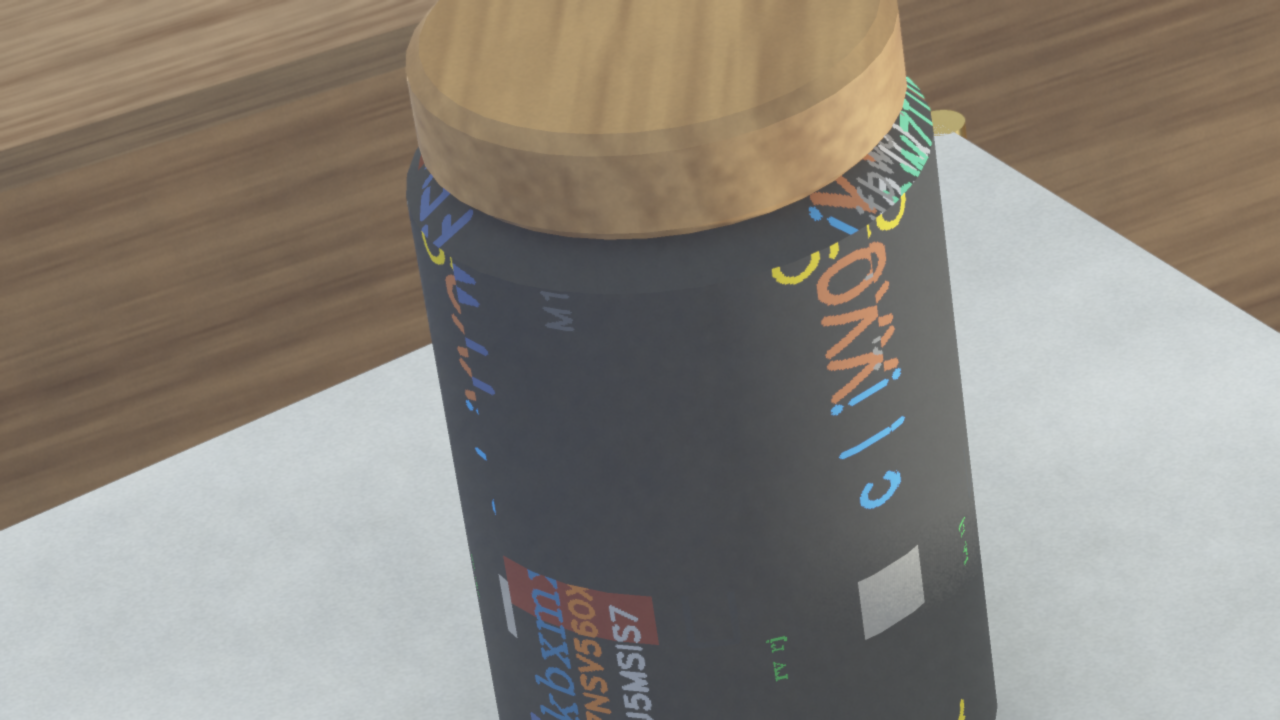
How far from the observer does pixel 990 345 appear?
76.0cm

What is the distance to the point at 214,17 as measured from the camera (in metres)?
3.636

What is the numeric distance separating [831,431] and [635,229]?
0.039 meters

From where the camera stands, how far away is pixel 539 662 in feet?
2.101

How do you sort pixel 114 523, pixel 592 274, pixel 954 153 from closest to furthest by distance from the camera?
1. pixel 592 274
2. pixel 114 523
3. pixel 954 153

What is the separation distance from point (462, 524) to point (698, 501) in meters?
0.128

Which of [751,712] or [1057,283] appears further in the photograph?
[1057,283]

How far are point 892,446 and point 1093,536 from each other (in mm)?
98

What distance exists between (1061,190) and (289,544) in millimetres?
576

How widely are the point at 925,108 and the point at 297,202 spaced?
583 millimetres

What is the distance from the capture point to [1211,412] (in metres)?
0.736

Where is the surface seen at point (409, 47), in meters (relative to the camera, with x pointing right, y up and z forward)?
(-0.029, 0.040, 0.620)

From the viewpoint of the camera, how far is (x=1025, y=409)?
2.439 feet

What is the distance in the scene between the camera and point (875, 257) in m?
0.608

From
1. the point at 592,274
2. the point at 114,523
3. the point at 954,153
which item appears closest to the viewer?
the point at 592,274

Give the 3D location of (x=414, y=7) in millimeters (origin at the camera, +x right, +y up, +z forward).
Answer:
(-167, 261, 3608)

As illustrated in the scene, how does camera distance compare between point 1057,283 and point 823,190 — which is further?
point 1057,283

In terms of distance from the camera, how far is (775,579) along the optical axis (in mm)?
621

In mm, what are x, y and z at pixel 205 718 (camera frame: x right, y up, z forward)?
(-63, -52, 703)

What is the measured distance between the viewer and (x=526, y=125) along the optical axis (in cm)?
59.6

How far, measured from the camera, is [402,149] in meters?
1.202

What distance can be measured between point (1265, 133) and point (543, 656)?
0.696 metres
